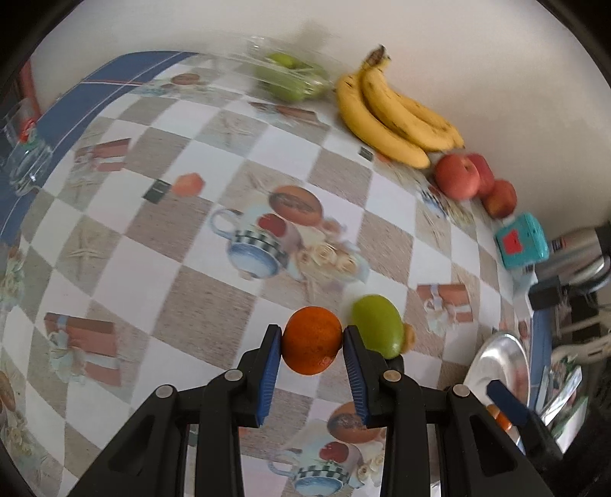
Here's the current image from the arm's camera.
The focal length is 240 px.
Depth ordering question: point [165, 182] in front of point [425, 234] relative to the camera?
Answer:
yes
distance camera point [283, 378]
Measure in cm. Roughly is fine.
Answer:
16
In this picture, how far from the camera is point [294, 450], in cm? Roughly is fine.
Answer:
14
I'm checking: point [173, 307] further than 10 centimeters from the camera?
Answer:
yes
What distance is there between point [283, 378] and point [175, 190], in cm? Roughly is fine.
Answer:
19
